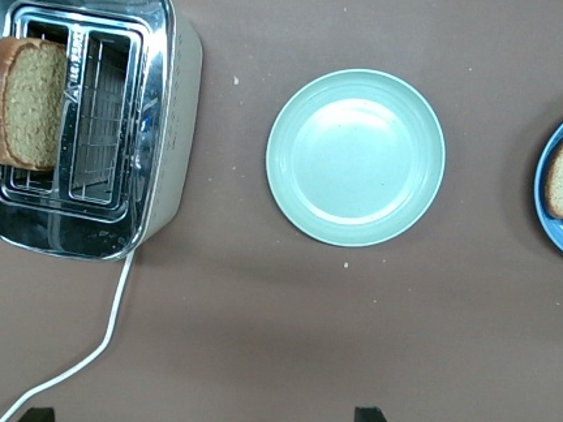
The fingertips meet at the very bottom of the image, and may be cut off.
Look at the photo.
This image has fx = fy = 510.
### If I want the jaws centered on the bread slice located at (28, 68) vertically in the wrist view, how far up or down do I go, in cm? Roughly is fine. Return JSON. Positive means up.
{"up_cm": 17}

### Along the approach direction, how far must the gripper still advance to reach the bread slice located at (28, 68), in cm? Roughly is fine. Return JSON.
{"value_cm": 24}

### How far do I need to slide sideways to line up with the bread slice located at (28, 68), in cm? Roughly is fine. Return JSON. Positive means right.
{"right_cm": -15}

